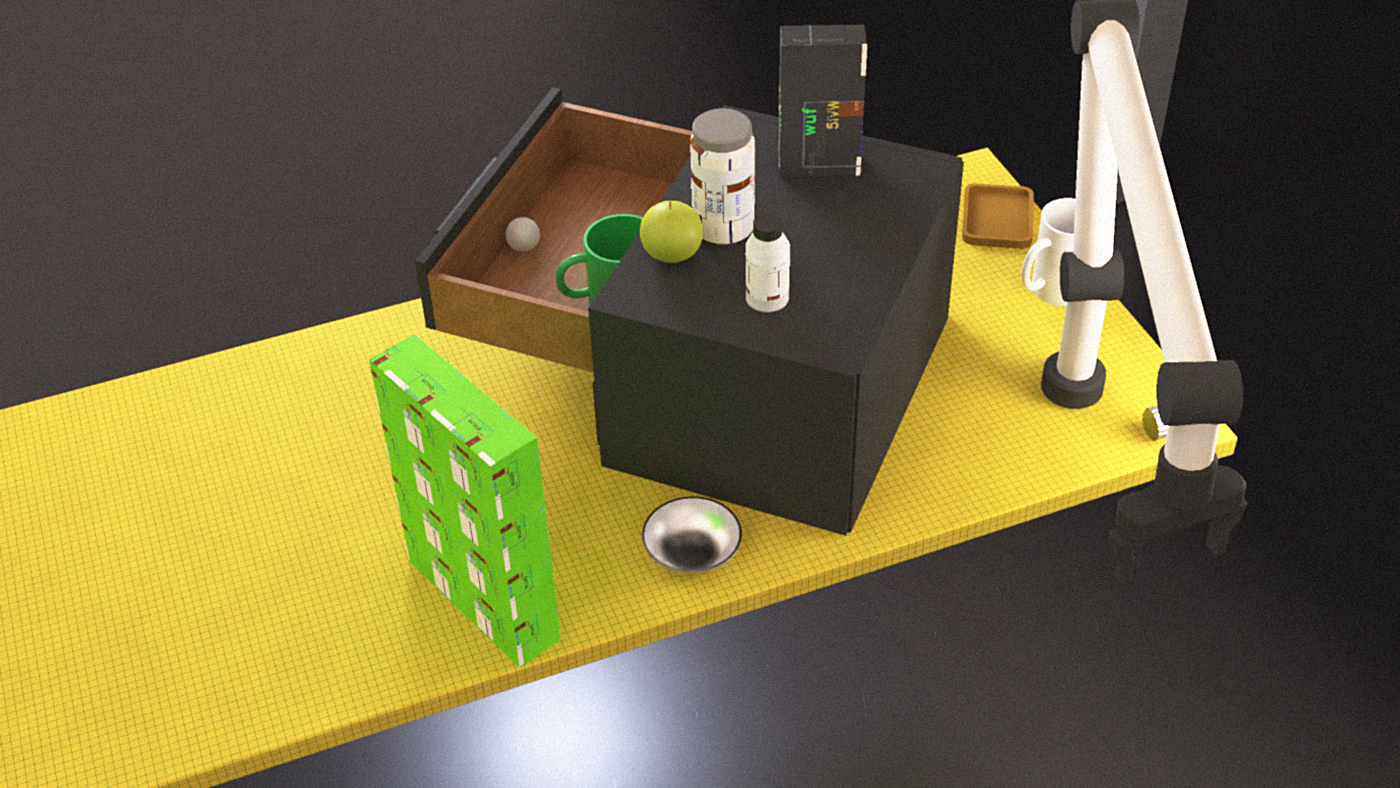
- depth of the spot at pixel (596, 693): 2.72 m
- the jar at (723, 175) distance from lens: 1.88 m
- camera range to the box at (821, 99): 1.96 m
- the spot at pixel (670, 508) or the tray at (998, 216) farther away: The tray at (998, 216)
- camera-to-spot at pixel (627, 154) distance: 2.20 m
- distance from camera to the spot at pixel (430, 117): 3.79 m
- the spot at pixel (463, 262) depth: 2.03 m
